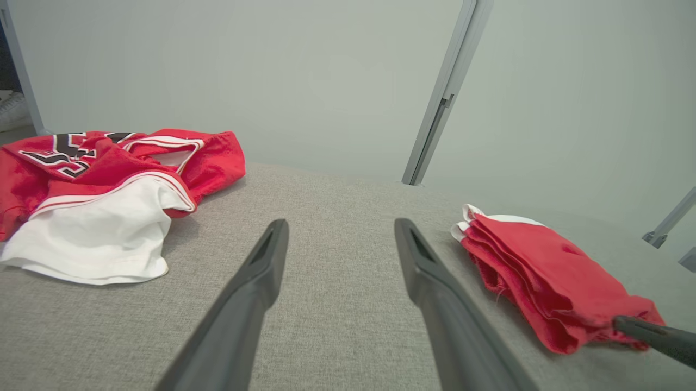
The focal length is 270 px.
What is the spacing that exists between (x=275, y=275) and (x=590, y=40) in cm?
93.3

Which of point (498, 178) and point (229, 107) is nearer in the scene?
point (229, 107)

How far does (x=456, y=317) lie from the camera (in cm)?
6.5

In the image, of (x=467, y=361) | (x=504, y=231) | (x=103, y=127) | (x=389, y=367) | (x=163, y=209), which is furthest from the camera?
(x=103, y=127)

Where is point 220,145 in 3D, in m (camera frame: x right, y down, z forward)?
(-0.156, -0.078, 0.328)

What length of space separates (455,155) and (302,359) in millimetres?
742

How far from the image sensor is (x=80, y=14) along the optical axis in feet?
1.731

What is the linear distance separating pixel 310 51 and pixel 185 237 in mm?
532

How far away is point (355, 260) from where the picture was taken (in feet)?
0.875

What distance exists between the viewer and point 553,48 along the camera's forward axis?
0.630 meters

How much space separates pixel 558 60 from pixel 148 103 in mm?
1027

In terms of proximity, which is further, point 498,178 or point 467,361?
point 498,178

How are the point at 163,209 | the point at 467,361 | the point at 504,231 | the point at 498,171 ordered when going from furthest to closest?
the point at 498,171 > the point at 504,231 > the point at 163,209 > the point at 467,361

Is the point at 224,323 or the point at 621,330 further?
the point at 621,330

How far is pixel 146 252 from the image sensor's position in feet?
0.685

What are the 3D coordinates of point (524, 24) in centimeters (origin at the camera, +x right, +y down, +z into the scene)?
(42.2, -43.6, 60.3)

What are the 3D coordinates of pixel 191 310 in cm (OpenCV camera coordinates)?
(-11.3, 7.5, 19.2)

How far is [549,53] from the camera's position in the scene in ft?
2.088

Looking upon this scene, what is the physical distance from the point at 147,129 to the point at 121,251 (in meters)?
0.613

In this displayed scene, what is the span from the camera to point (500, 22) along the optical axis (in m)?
0.601

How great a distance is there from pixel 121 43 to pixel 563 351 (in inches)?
35.74

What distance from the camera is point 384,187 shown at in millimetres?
441

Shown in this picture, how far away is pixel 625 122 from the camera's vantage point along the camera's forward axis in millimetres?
731
